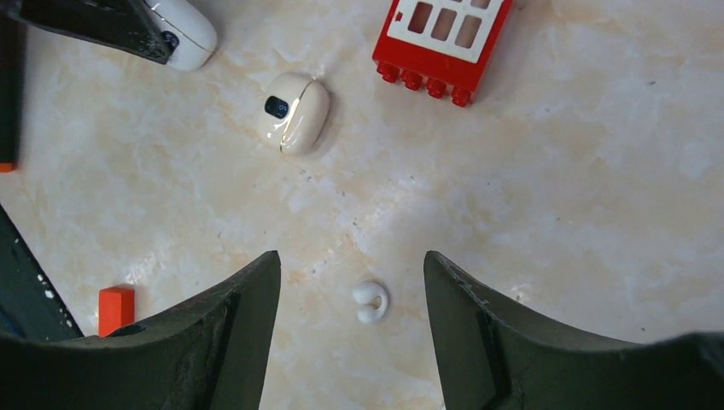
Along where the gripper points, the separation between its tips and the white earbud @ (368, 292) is 0.037 meters.
